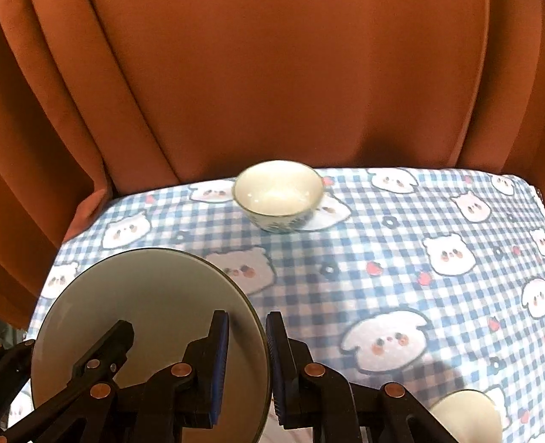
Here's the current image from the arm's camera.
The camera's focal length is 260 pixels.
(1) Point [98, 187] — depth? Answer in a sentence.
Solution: Along the camera's viewing axis, point [98, 187] is 40.2 cm out.
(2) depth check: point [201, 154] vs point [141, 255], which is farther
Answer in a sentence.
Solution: Of point [201, 154] and point [141, 255], the one sitting further away is point [201, 154].
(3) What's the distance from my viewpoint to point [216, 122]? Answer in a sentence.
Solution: The depth at point [216, 122] is 40.2 cm.
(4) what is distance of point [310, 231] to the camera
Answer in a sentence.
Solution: Seen from the camera, point [310, 231] lies at a depth of 38.7 cm.
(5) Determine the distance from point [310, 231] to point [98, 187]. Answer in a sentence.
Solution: In the real scene, point [310, 231] and point [98, 187] are separated by 38.2 cm, point to point.
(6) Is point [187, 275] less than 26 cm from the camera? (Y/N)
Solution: Y.
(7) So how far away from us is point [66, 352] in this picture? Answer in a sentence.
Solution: From where the picture was taken, point [66, 352] is about 9.4 cm away.
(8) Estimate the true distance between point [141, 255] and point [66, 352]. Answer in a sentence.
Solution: The actual distance between point [141, 255] and point [66, 352] is close to 7.1 cm.
